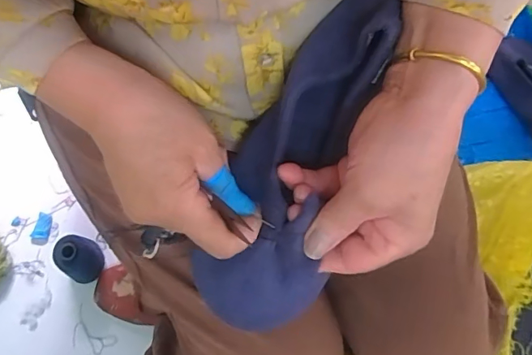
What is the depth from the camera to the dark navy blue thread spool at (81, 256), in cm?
69.8
